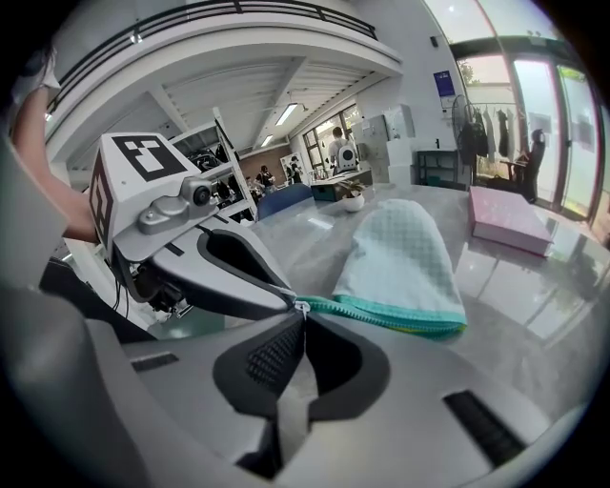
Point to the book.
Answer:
(511, 220)

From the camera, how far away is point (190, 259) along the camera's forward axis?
3.20 inches

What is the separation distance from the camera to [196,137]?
1.025 metres

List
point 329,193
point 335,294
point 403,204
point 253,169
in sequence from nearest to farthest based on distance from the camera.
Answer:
point 335,294
point 403,204
point 329,193
point 253,169

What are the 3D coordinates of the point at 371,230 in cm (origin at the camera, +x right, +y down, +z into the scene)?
(9.3, -1.4, 19.3)

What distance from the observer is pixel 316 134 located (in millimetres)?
4306

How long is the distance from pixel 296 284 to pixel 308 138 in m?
5.877

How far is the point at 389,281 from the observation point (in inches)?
5.59

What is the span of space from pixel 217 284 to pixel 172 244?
1.79 inches

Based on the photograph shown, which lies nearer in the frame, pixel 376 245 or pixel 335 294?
pixel 335 294

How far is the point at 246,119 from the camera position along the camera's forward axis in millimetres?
2772

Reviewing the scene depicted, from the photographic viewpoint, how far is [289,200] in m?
0.698

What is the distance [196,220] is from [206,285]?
0.062 meters

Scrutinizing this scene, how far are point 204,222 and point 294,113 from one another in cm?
487.3

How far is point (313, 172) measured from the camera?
16.117 feet

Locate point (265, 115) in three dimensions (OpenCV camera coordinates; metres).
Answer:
(-1.021, -3.153, 2.899)

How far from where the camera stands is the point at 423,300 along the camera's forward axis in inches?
4.40

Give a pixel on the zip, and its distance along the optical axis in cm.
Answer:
(381, 316), 11.7 cm
